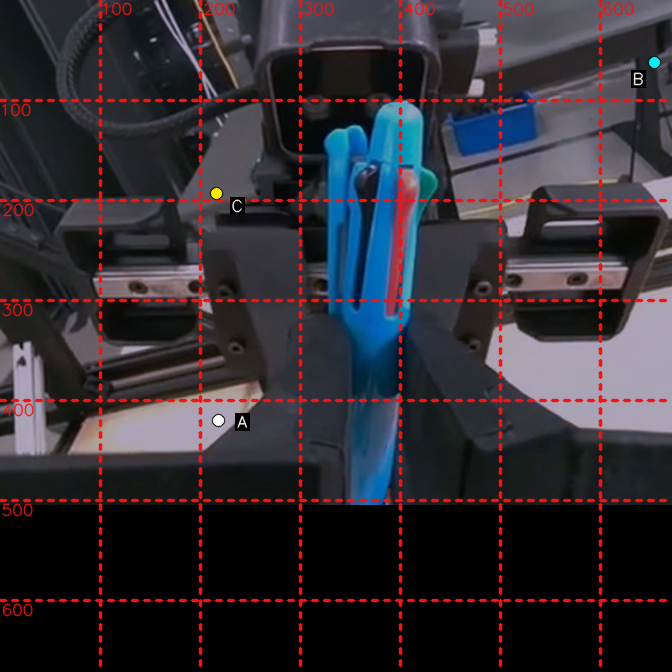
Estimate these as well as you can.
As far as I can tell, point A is 502 millimeters from the camera.
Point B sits 2343 millimeters from the camera.
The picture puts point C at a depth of 854 millimeters.
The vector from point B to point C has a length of 2274 millimeters.
